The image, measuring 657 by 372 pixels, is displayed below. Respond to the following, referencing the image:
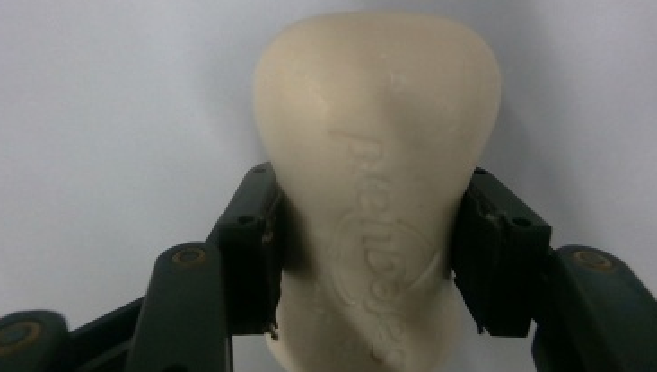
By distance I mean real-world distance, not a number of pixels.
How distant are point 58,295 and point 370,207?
123 mm

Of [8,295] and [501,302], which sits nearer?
[501,302]

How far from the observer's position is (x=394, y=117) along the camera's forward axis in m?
0.062

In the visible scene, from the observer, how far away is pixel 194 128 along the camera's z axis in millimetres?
122

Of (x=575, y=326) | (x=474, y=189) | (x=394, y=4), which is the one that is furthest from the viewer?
(x=394, y=4)

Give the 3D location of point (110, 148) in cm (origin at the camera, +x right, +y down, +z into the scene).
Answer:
(-6.9, -1.2, 12.2)

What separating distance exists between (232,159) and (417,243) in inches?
2.84

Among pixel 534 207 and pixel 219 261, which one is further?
pixel 534 207

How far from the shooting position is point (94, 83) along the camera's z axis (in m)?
0.117

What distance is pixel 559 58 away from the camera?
0.121 meters

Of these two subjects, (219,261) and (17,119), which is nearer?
(219,261)

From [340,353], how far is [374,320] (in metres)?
0.011

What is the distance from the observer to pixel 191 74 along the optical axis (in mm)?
118

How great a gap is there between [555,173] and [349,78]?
10.1 cm

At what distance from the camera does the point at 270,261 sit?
0.072 metres

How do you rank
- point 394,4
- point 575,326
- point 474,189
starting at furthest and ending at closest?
1. point 394,4
2. point 474,189
3. point 575,326

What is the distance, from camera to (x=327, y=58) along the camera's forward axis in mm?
63

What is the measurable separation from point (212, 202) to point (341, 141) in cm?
7.6

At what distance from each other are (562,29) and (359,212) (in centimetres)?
9.8

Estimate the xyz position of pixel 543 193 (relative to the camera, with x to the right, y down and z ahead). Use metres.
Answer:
(0.072, 0.002, 0.131)

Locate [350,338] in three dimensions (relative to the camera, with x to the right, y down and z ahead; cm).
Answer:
(0.4, 3.1, 7.9)

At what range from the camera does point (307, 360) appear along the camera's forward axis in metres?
0.084

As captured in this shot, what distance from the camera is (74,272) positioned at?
0.131 m
